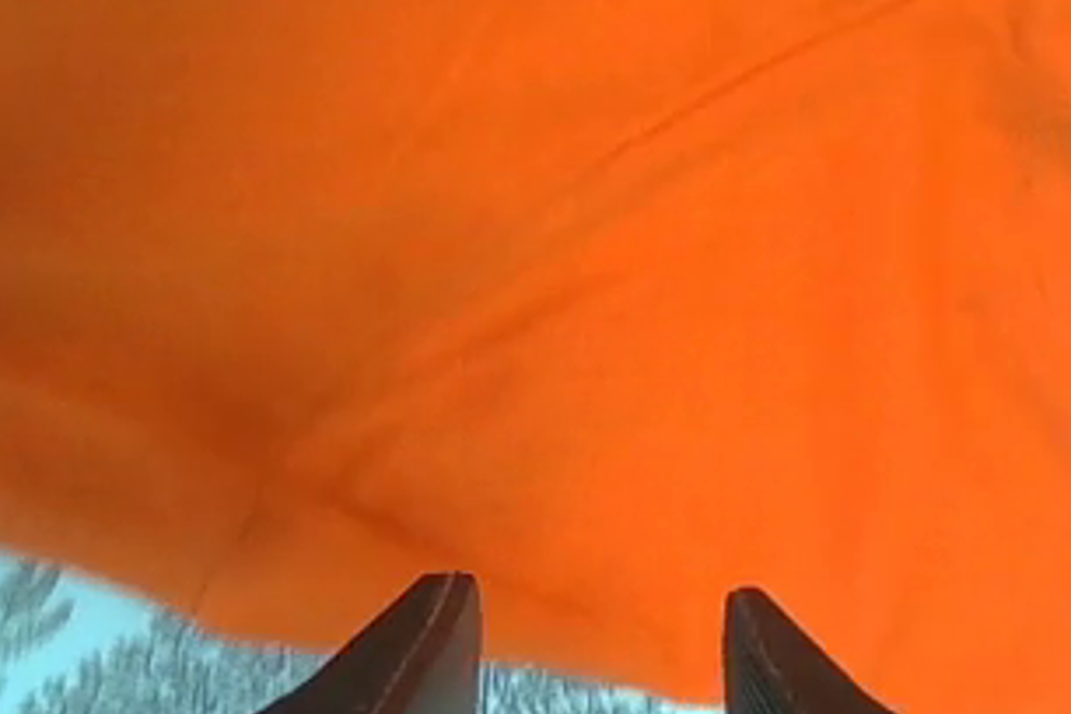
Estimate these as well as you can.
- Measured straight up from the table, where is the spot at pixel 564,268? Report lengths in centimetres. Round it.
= 0
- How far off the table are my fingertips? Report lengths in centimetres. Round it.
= 7
